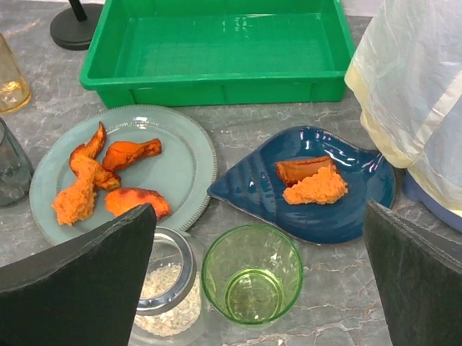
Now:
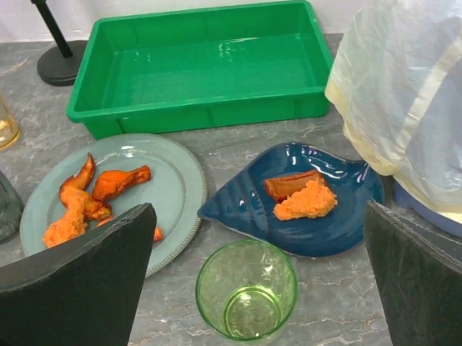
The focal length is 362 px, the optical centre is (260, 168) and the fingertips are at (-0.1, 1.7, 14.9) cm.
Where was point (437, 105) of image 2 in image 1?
out of view
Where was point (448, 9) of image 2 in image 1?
out of view
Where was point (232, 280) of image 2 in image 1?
[236, 261]
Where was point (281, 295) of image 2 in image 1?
[284, 280]
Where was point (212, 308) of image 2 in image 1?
[215, 288]
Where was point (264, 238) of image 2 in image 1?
[272, 220]
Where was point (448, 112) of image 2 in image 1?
out of view
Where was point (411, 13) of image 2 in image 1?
[450, 6]
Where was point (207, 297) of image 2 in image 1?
[211, 277]
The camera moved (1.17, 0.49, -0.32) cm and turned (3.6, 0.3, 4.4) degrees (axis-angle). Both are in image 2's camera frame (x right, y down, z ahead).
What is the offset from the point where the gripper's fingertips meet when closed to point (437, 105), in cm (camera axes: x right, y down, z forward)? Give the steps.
In image 1: out of view, so can't triangulate
Estimated depth ≈ 26.7 cm
Right of the camera = (x - centre x) * depth / focal length = (437 - 260) * 26.7 / 362 = 13.1 cm
Down from the camera = (y - centre y) * depth / focal length = (105 - 168) * 26.7 / 362 = -4.6 cm
From the fingertips = (right, down, depth) - fingertips = (13.1, -4.6, 26.7) - (-0.1, 1.7, 14.9) = (13.2, -6.3, 11.8) cm
Between the fingers? no
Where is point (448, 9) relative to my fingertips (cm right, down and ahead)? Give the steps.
In image 1: out of view, so can't triangulate
Estimated depth ≈ 21.4 cm
Right of the camera = (x - centre x) * depth / focal length = (448 - 260) * 21.4 / 362 = 11.1 cm
Down from the camera = (y - centre y) * depth / focal length = (9 - 168) * 21.4 / 362 = -9.4 cm
From the fingertips = (right, down, depth) - fingertips = (11.1, -9.4, 21.4) - (-0.1, 1.7, 14.9) = (11.2, -11.1, 6.5) cm
Between the fingers? no
